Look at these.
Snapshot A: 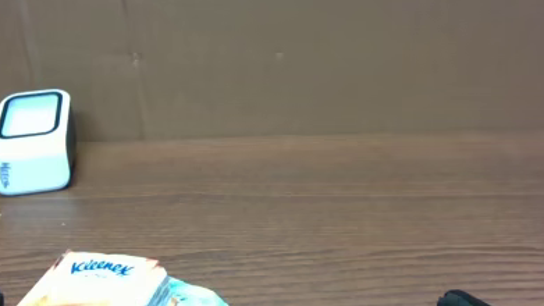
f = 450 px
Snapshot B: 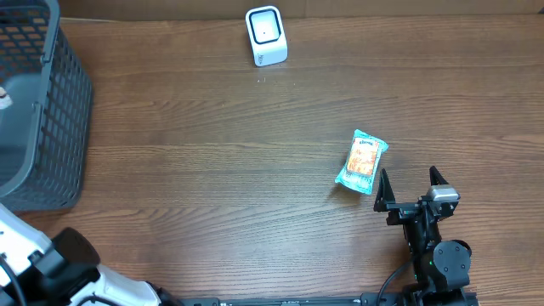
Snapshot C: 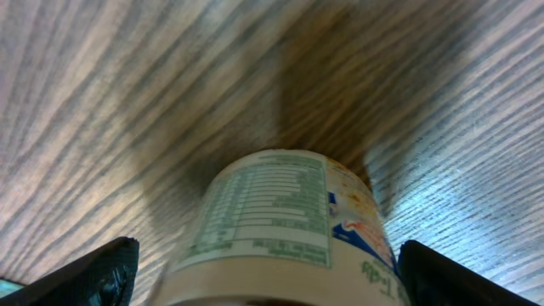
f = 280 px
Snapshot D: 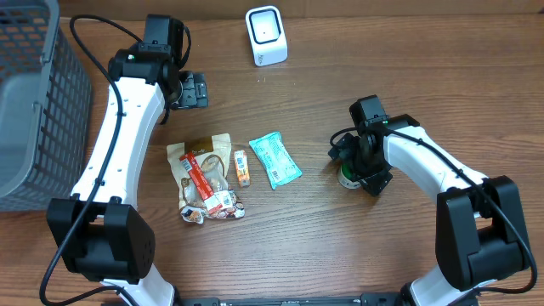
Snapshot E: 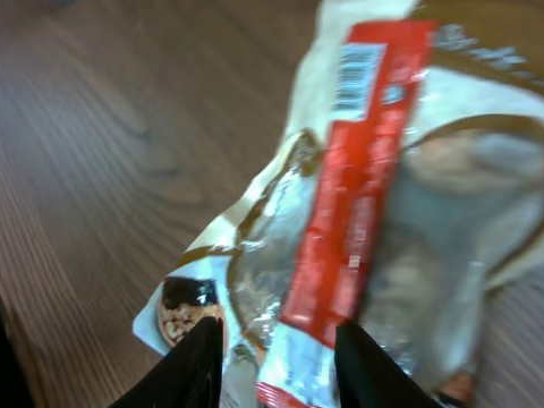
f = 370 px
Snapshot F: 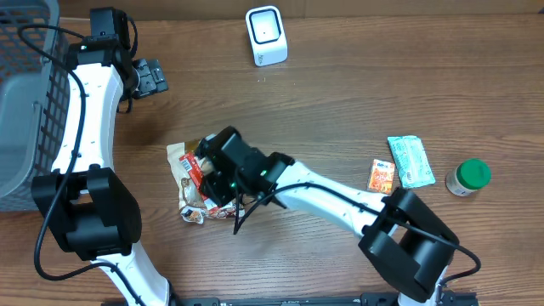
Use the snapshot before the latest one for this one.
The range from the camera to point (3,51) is 0.343 m.
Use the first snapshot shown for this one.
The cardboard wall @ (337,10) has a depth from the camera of 0.566 m.
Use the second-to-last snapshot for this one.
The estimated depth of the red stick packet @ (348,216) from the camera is 0.137 m.
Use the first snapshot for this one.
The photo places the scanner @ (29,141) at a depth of 0.479 m.
